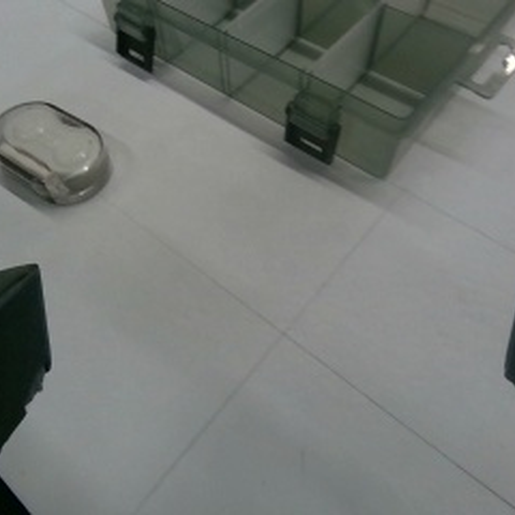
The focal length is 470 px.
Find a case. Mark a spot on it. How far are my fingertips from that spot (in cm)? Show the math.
Where the fingertips would meet: at (270, 284), depth ≈ 11.2 cm
Case: at (46, 153), depth ≈ 22.2 cm
Ahead = object depth - fingertip depth = 22.2 - 11.2 = 11.0 cm
Right of the fingertips ≈ -9.8 cm
Down from the fingertips ≈ -5.6 cm
Total distance = √(ahead² + right² + down²) = √(11.0² + (-9.8)² + (-5.6)²) = 15.8 cm
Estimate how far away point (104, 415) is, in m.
0.18
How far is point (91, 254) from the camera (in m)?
0.21
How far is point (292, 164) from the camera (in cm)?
23.2
